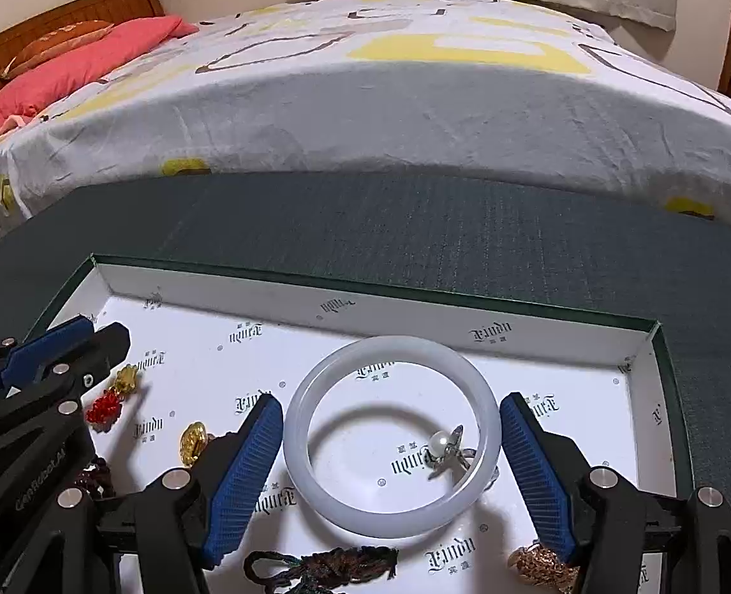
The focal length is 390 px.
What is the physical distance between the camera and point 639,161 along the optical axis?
293mm

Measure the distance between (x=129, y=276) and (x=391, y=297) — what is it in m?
0.167

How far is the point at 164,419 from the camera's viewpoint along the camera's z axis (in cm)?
17.0

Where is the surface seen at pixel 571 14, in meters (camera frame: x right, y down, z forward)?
(0.806, -1.154, 1.120)

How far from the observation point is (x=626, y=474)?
127 millimetres

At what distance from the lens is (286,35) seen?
601mm

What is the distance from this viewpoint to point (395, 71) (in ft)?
1.061

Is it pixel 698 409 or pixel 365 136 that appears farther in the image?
pixel 365 136

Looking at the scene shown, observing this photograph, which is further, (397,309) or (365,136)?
(365,136)

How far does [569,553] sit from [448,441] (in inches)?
3.75

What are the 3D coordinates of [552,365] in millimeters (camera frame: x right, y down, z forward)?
(88, 33, 169)

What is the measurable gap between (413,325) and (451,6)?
3.724 ft

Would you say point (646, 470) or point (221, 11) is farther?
point (221, 11)

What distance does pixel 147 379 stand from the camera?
0.614 ft

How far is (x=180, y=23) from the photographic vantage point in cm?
112.0

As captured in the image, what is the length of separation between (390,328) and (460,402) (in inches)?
1.87

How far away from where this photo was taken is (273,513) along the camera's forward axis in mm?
137
